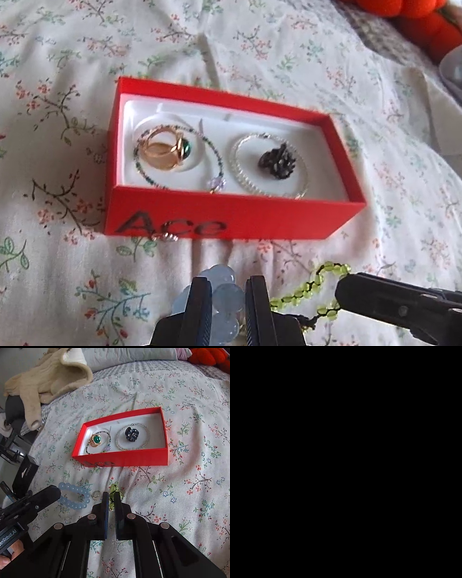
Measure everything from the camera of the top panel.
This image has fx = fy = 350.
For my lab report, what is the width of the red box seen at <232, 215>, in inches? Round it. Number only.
4
